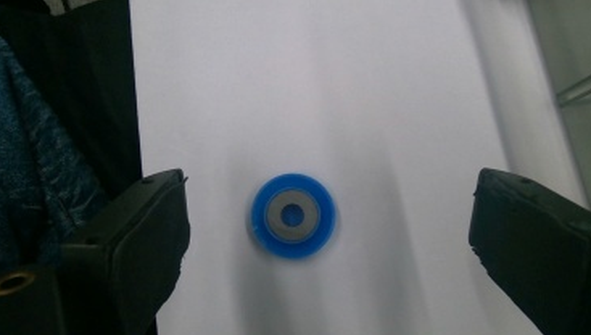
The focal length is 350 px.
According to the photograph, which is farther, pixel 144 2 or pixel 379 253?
pixel 144 2

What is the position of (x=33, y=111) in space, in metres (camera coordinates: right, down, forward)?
(-0.161, -0.034, 0.213)

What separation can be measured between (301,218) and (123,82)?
18.4 cm

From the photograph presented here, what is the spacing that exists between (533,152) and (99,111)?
0.245m

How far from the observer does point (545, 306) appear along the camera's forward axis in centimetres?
6.8

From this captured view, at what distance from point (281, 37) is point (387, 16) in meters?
0.043

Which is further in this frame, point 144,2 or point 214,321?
point 144,2

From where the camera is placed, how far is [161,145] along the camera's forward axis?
13.2cm

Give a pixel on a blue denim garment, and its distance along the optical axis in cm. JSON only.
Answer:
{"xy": [7, 171], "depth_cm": 16.7}

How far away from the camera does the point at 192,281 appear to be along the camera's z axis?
12.3cm

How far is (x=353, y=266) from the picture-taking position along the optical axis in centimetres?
12.2

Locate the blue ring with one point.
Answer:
(293,213)

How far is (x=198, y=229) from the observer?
0.126m

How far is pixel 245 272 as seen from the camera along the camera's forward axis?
0.123 meters

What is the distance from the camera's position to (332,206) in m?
0.119

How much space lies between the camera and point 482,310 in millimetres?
118

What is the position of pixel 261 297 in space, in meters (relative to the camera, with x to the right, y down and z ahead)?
(-0.012, 0.045, 0.122)
